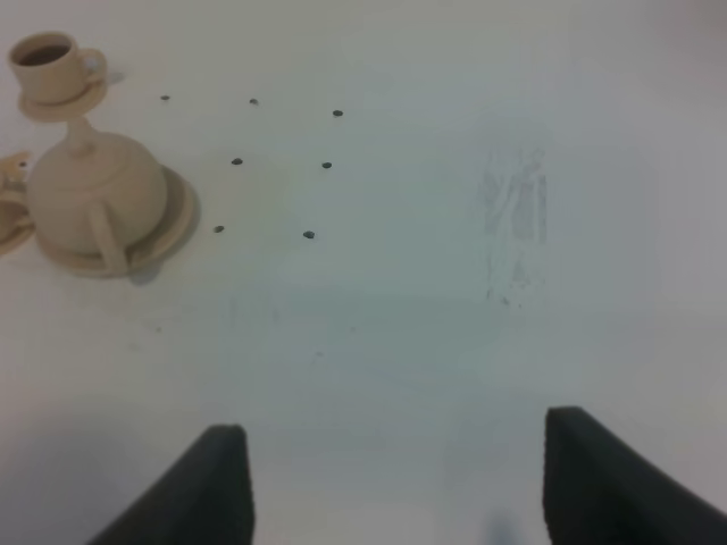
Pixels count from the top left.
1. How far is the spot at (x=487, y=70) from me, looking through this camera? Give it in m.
0.589 metres
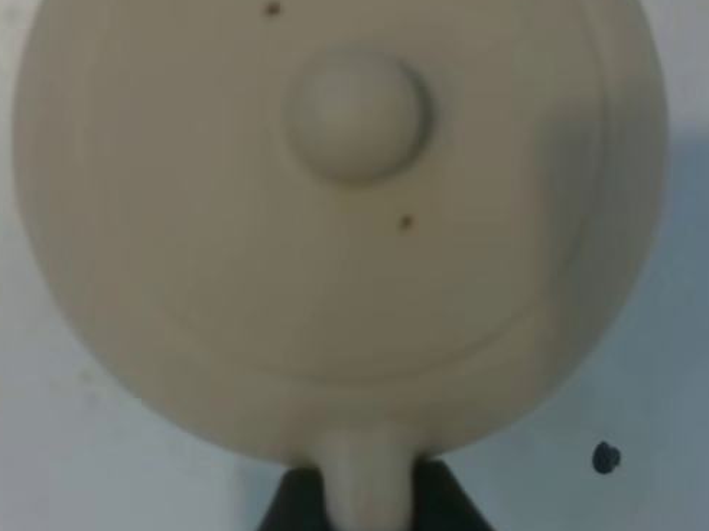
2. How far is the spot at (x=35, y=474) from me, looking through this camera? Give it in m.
0.210 metres
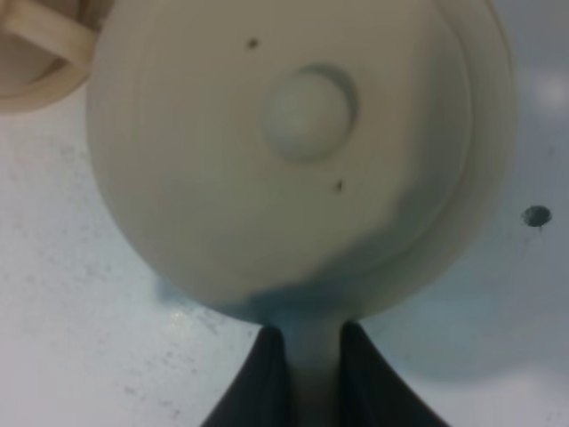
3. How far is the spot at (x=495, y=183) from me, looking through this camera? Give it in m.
0.152 metres
